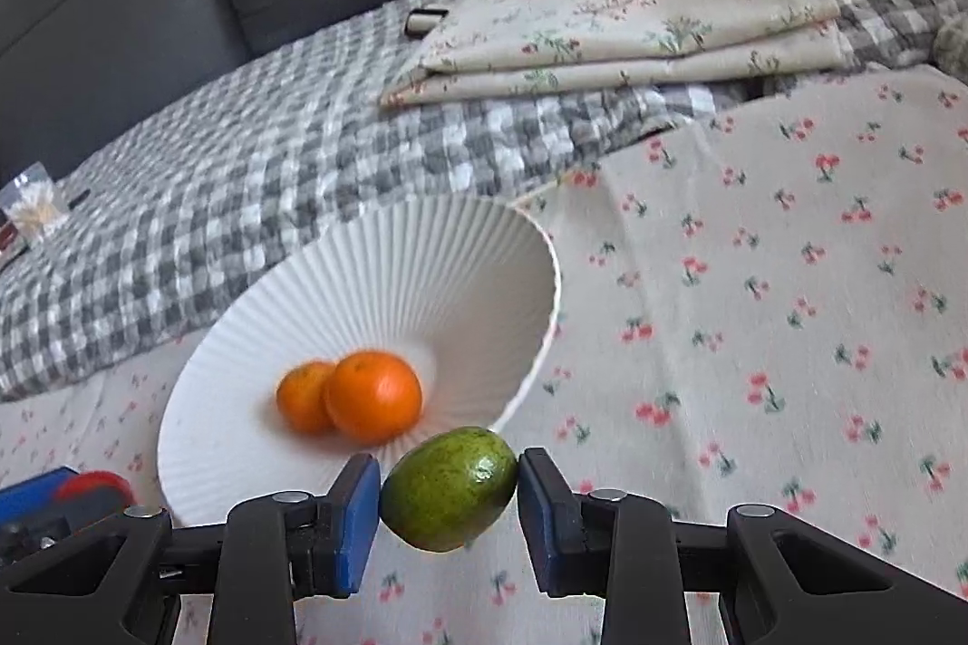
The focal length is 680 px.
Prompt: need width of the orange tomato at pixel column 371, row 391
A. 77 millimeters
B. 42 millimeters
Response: B

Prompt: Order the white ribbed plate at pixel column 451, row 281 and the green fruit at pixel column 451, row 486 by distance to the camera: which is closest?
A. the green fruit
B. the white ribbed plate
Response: A

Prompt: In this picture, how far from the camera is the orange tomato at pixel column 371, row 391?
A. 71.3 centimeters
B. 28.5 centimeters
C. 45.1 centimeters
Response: B

